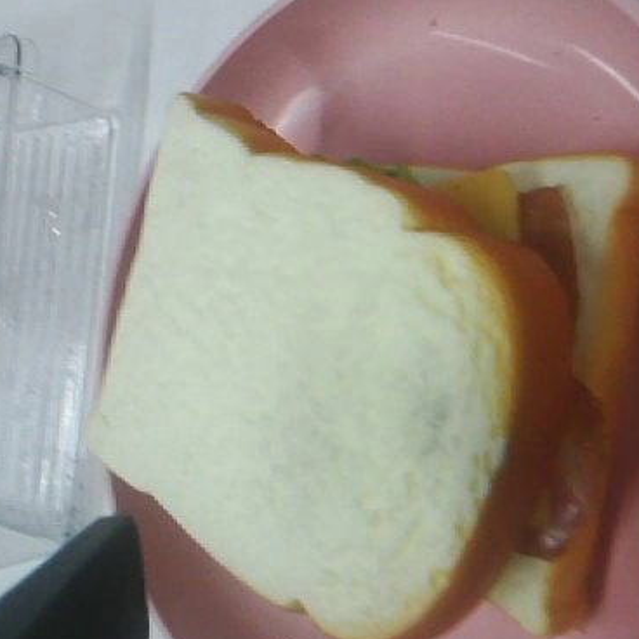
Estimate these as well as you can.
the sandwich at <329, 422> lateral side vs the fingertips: Left
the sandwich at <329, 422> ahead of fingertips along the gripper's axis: 7.0 cm
